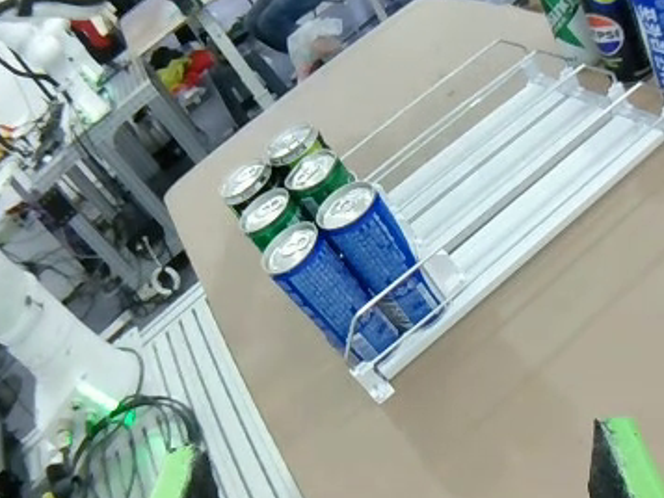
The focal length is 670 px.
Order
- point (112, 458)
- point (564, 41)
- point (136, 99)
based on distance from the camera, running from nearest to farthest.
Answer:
point (564, 41), point (112, 458), point (136, 99)

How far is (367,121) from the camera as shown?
0.91 m

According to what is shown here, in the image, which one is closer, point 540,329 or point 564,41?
point 540,329

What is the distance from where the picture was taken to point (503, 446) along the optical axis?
1.497 ft

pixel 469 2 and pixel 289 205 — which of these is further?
pixel 469 2

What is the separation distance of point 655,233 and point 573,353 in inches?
5.10

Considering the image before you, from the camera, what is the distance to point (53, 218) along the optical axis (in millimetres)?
2640

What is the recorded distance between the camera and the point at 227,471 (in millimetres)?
809

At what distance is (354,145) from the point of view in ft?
2.90

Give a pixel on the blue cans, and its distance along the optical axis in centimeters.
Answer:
(343, 272), 51.9 centimeters

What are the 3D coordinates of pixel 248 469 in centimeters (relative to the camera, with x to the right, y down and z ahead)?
(-10.7, 26.6, 79.3)

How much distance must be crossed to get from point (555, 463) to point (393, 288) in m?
0.18

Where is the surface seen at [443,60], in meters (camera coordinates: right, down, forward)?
(0.153, -0.269, 0.927)

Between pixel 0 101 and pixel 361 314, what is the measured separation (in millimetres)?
2837

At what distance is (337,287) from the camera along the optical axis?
1.701ft

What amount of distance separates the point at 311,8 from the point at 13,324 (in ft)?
7.78

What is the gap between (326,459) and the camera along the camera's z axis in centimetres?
54.1

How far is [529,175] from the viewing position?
2.083 feet
